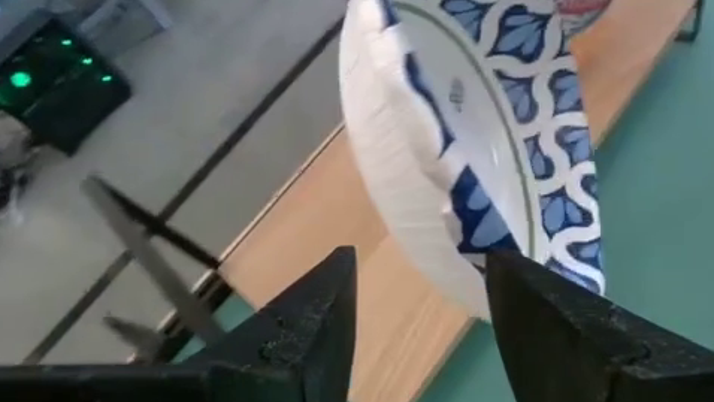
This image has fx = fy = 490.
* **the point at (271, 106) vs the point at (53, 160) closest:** The point at (271, 106)
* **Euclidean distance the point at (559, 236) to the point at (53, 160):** 9.4 feet
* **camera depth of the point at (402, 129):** 0.4 feet
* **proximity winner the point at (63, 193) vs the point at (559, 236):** The point at (559, 236)
